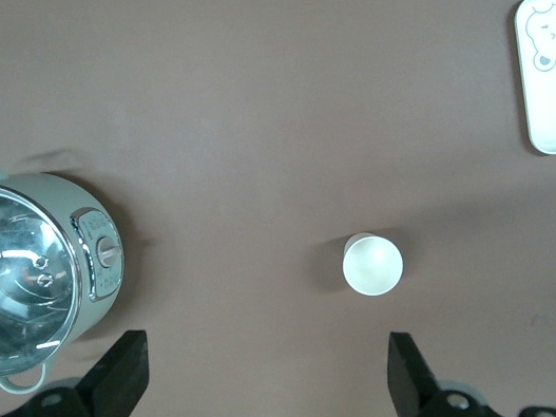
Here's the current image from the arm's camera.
Say the depth of the surface at (530, 387). (Unit: inches) -> 24.3 inches.
Estimate depth: the surface at (39, 118). (Unit: inches) -> 24.0 inches.
I want to know how far the surface at (356, 39) is from the camera. (Unit: inches) -> 22.2 inches.
